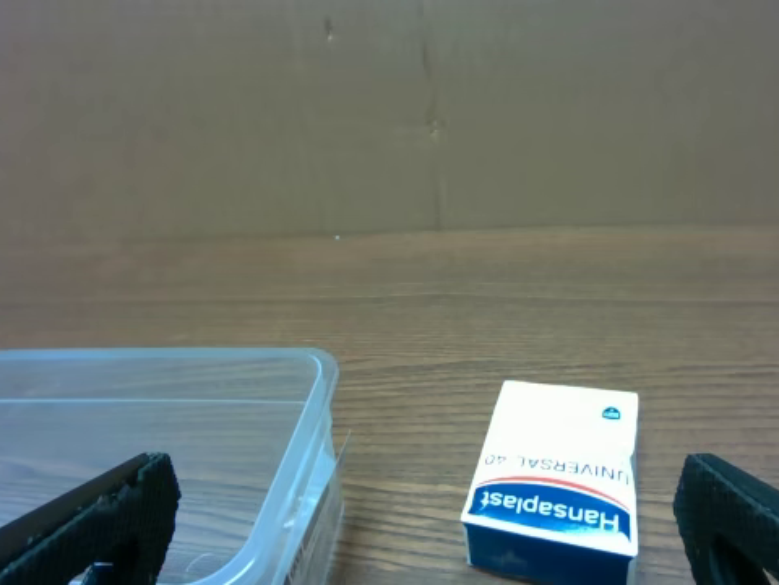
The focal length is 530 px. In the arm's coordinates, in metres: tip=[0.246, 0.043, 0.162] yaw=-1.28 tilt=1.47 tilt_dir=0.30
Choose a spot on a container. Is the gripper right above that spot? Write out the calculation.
Container: at (25, 420)
Going straight down, the gripper lands: below the image
Error right in the image ≈ -0.256 m
Error up in the image ≈ 0.170 m
Image right, in the arm's axes = (cos(yaw), sin(yaw)) = (cos(-1.28), sin(-1.28)) = (0.287, -0.958)
Image up, in the arm's axes = (-sin(yaw), cos(yaw)) = (0.958, 0.287)
Move = error right × image right + error up × image up = -0.256 × (0.287, -0.958) + 0.170 × (0.958, 0.287) = (0.089, 0.294) m
Target = tip + move = (0.246, 0.043) + (0.089, 0.294) = (0.335, 0.337) m
Length of the move = √(0.089² + 0.294²) = 0.307 m
Lined up (within 0.02 m)? 0.307 ≥ 0.02, so no
